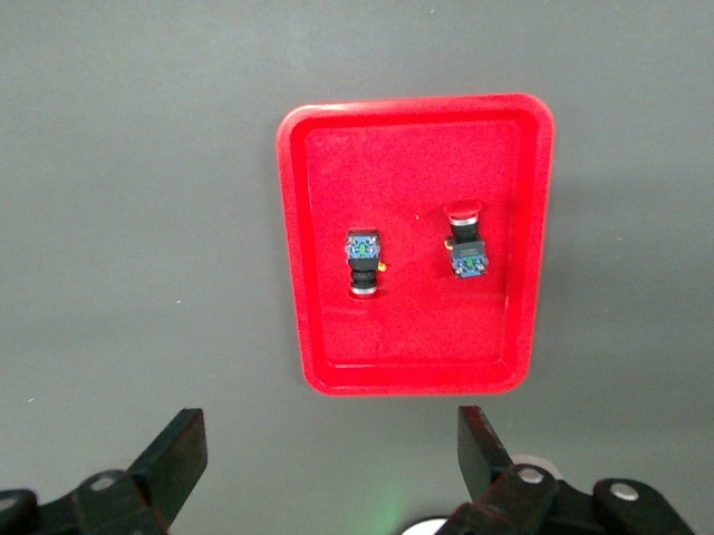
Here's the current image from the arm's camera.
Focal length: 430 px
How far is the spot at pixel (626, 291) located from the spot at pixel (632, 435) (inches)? 8.4in
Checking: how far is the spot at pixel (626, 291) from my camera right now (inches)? 19.3in
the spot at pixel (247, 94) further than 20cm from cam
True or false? true
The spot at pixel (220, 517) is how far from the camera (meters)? 0.653m
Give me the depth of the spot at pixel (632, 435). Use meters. 0.563m
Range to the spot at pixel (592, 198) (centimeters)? 45.4cm
